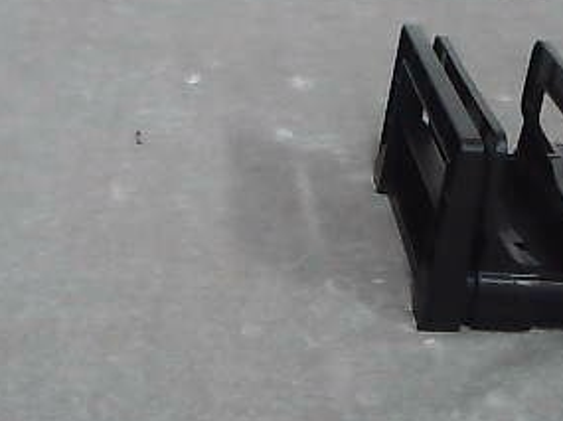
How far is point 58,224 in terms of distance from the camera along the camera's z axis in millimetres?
385

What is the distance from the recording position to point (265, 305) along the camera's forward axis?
348mm

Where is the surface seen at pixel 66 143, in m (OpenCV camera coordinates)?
(-0.109, -0.034, 0.450)

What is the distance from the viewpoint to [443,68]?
1.218ft

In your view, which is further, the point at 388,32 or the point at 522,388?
the point at 388,32

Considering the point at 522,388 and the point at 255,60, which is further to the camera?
the point at 255,60

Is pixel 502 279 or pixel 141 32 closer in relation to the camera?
pixel 502 279

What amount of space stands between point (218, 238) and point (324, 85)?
0.608 ft

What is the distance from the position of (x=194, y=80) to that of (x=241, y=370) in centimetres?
25.9

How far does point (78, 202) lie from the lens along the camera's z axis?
1.316 feet

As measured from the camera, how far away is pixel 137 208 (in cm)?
40.1

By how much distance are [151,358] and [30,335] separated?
45 mm

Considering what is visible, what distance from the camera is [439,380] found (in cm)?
31.9

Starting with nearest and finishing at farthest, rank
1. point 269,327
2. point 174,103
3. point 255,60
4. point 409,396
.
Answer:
point 409,396 < point 269,327 < point 174,103 < point 255,60

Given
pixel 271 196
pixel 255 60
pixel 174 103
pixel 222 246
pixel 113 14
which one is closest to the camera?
pixel 222 246

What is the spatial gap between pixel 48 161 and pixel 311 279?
151 millimetres

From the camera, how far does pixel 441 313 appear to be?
342 millimetres

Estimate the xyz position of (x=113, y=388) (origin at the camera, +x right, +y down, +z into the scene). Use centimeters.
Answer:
(-5.7, 6.0, 29.8)

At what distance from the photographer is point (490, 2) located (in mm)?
707

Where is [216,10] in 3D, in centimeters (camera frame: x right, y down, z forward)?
(-4.6, -14.0, 64.3)

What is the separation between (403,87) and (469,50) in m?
0.23

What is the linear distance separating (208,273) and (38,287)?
6.8cm

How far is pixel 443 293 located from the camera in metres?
0.34
